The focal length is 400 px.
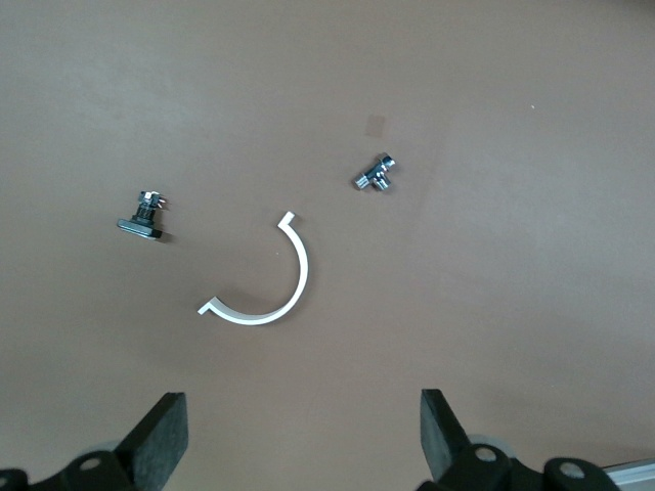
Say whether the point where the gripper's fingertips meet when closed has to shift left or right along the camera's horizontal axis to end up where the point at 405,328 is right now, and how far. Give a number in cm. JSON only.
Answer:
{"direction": "right", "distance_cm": 11.9}

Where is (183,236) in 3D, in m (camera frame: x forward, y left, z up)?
(0.573, 0.213, 0.019)

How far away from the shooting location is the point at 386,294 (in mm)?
569

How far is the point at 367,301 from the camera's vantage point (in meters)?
0.571

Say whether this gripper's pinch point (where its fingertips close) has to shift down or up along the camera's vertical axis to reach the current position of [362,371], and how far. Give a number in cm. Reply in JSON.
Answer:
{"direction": "down", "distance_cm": 11.7}

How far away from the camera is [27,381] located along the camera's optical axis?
0.605 metres

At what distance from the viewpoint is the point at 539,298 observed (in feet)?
1.839

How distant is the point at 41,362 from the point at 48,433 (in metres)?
0.114

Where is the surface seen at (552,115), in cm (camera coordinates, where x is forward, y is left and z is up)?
(53.6, -30.2, 18.4)

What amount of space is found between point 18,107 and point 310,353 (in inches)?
21.63

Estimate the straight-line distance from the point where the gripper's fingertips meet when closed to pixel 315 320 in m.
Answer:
0.415

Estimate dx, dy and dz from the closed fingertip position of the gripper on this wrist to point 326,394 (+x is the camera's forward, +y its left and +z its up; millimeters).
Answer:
(423, -5, -152)

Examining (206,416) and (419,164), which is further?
(206,416)

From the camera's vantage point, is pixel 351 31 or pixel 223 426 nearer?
pixel 351 31

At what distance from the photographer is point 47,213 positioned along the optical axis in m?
0.578

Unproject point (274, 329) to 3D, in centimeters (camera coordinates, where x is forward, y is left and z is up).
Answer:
(58.1, 8.2, -11.7)

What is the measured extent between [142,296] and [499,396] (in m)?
0.546

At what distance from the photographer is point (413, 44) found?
53.5 centimetres

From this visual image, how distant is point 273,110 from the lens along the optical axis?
55.1 centimetres

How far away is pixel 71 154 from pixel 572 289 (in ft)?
2.441

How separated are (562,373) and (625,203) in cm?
25.6

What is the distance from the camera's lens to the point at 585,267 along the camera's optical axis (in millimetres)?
553

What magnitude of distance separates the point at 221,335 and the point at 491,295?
396 millimetres

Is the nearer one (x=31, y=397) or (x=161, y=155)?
(x=161, y=155)

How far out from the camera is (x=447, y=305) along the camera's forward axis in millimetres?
567
